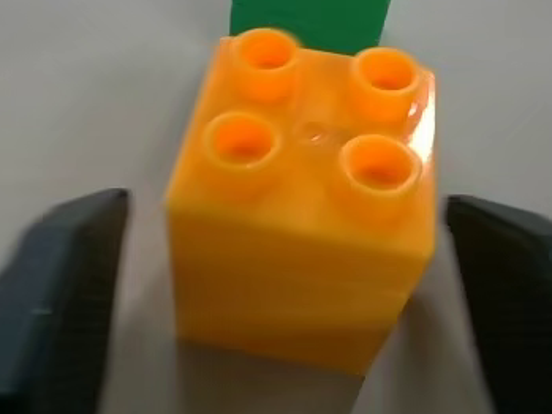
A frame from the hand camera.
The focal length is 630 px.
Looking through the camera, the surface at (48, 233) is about 8.1 cm away.
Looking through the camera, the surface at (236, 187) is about 7.6 cm away.
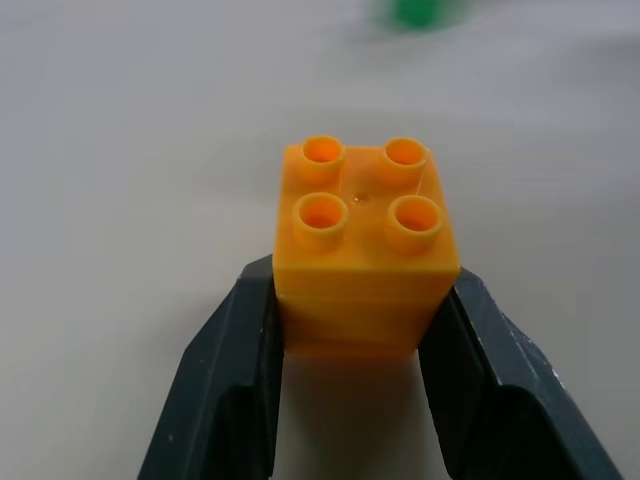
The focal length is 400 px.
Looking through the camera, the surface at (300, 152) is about 8.1 cm away.
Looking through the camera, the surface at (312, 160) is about 8.4 cm away.
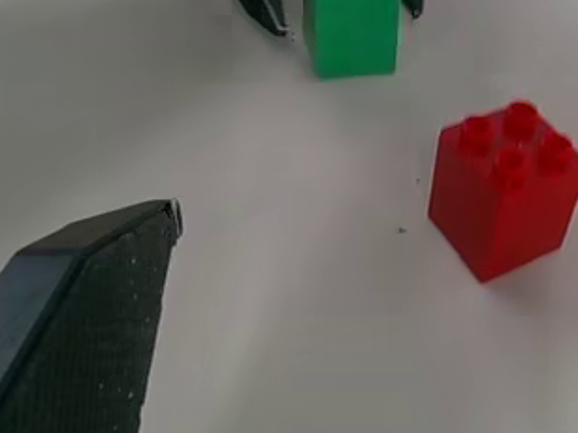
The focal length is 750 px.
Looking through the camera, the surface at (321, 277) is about 21.6 cm away.
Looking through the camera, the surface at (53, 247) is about 8.0 cm away.
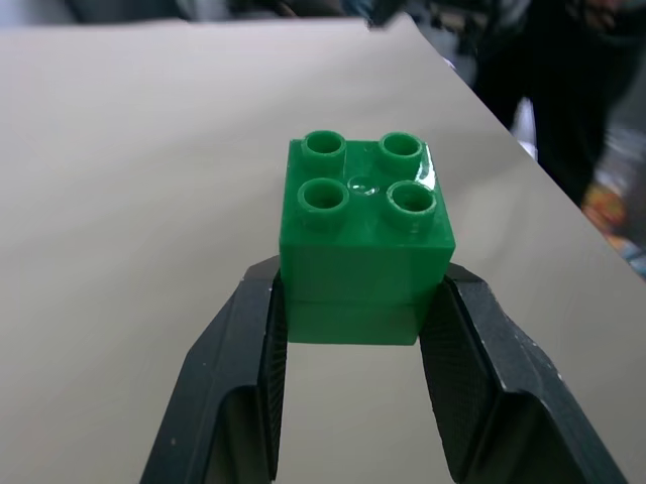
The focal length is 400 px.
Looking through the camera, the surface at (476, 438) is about 6.6 cm away.
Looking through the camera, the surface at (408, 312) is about 9.0 cm away.
